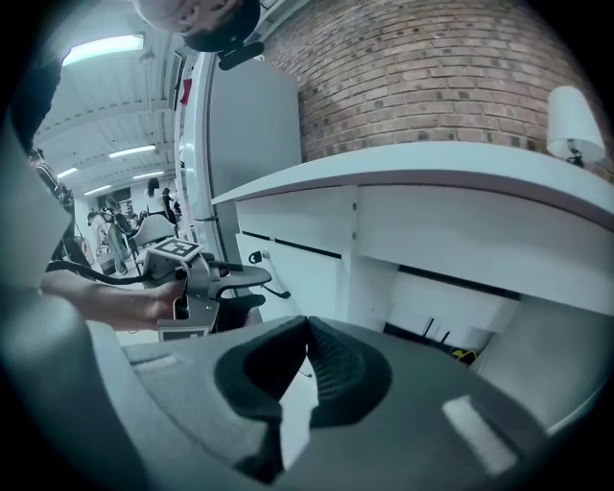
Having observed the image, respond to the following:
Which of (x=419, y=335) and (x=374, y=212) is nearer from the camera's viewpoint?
(x=374, y=212)

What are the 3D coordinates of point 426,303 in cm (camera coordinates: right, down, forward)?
(48.8, 23.8, 47.3)

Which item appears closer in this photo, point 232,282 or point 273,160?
point 232,282

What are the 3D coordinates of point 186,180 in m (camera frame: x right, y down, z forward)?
(-0.702, -0.377, 0.668)

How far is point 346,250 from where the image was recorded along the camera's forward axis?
0.162 m

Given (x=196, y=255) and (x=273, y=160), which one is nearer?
(x=196, y=255)

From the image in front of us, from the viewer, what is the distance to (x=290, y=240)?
23.0 cm

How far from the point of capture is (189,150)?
1.481 feet

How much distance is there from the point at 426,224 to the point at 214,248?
61.4 cm

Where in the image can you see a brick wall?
[433,68]

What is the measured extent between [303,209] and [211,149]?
51.3cm

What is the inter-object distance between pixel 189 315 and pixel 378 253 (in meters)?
0.210

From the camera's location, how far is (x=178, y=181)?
2.332 ft

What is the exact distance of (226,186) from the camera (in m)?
0.500

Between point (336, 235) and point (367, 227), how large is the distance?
0.124 feet

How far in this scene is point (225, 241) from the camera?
540 mm

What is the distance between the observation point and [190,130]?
0.407 m

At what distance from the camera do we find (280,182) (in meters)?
0.116
